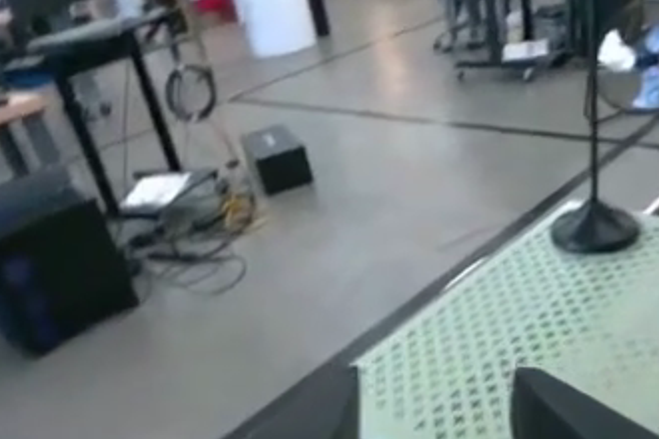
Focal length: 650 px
the tall black holder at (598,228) along-axis distance ahead of gripper (centimetres): 34.0
sideways offset of the tall black holder from fingertips (centimetres): right: 14.1
